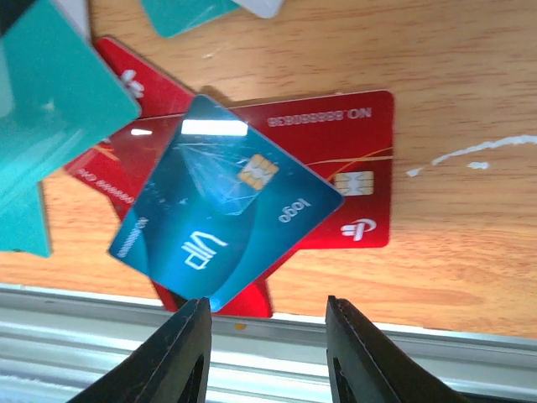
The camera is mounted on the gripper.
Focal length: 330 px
1. Sweeping the teal credit card at (64, 101) away from the blue card at (226, 201) means moving it which way in the image, right or left?
A. left B. right
A
2. To push the blue card at (226, 201) closer to the teal credit card at (64, 101), which way in the camera image should the gripper shove it, right or left?
A. right B. left
B
